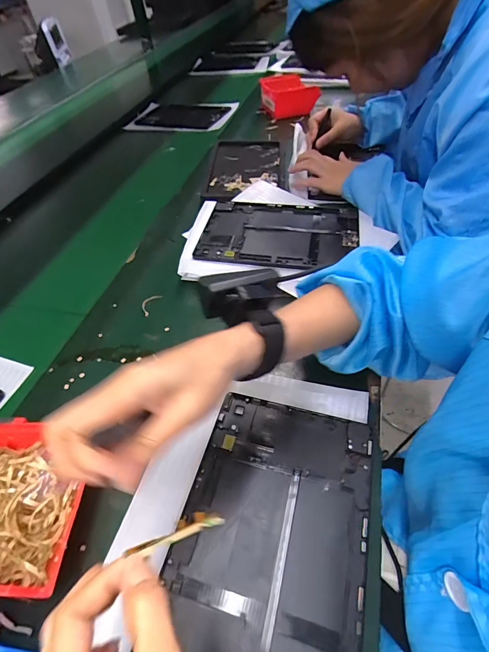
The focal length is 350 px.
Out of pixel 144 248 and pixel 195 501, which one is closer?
pixel 195 501

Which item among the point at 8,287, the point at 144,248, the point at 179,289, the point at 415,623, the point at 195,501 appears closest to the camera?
the point at 415,623

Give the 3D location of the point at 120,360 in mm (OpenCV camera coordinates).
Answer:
(-152, 43, 432)

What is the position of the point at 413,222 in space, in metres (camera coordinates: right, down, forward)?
(0.251, -0.154, 0.528)

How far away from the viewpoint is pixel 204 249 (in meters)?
0.53

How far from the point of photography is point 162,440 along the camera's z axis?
209 mm

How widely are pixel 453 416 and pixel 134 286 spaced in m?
0.43

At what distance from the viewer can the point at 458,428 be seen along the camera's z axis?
0.24 metres

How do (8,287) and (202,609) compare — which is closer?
(202,609)

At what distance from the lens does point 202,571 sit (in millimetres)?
285

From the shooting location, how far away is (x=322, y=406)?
374 mm

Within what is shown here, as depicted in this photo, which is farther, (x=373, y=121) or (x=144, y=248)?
(x=373, y=121)

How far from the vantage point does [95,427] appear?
19.8 cm

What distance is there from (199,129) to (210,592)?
958 mm

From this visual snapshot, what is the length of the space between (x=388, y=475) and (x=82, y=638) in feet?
1.32

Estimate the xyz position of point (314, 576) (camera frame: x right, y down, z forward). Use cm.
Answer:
(5.5, 19.8, 28.0)

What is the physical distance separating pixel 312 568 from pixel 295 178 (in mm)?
627

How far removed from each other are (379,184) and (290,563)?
560mm

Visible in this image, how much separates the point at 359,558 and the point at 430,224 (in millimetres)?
428

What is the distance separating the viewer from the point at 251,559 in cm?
28.8

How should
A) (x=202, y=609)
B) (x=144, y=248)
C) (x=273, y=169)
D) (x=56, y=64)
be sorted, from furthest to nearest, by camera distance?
(x=56, y=64)
(x=273, y=169)
(x=144, y=248)
(x=202, y=609)

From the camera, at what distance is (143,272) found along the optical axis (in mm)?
539

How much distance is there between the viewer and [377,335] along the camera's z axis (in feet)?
1.06
